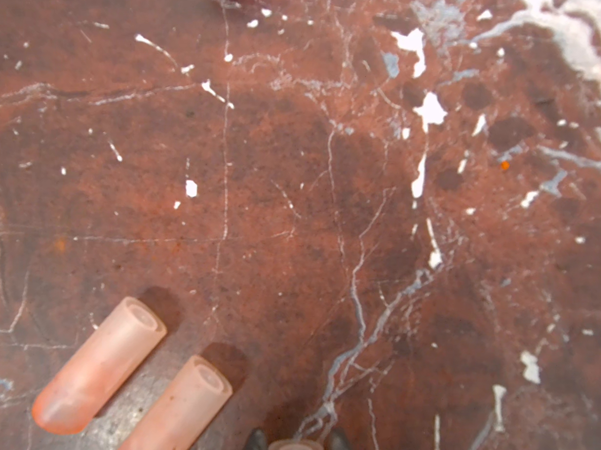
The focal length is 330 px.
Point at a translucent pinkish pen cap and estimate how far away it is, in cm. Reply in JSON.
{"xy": [130, 331], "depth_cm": 9.3}
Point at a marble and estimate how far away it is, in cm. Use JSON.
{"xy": [46, 106], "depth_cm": 11.4}
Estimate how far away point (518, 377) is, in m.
0.10
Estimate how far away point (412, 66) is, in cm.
11.2
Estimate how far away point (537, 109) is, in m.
0.11
